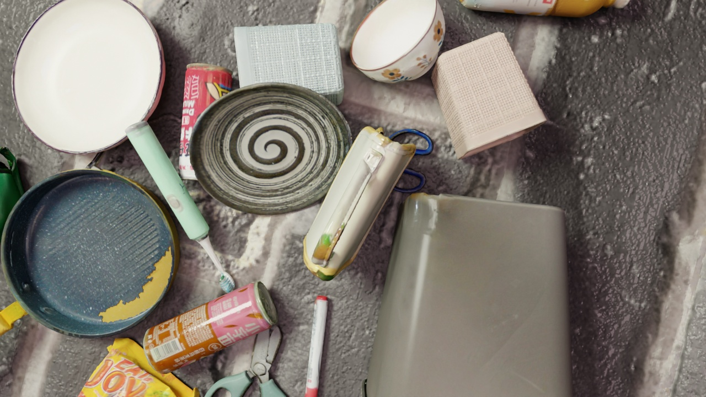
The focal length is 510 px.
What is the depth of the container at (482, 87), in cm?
57.5
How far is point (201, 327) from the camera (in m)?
0.57
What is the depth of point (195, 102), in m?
0.57
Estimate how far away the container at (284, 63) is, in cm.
57.8
